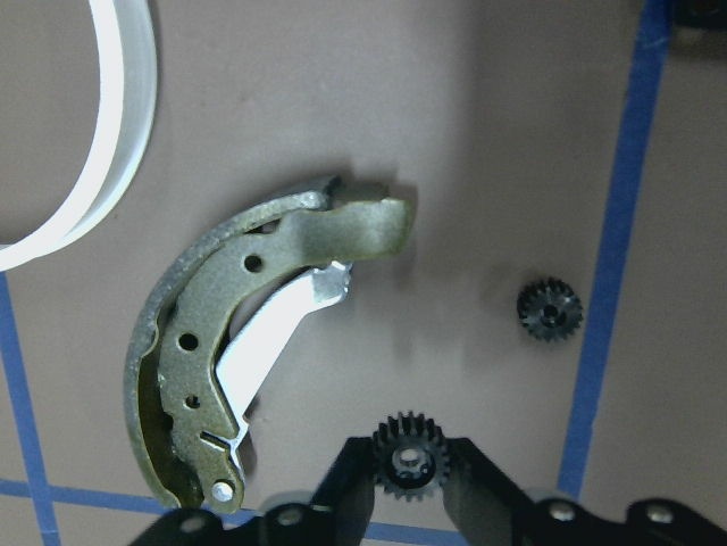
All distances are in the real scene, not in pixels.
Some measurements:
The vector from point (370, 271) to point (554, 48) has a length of 98 mm.
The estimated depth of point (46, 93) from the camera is 191 mm.
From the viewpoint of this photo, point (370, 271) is 201 mm away.
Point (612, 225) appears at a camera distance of 186 mm.
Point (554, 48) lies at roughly 169 mm from the camera.
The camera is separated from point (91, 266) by 213 mm.
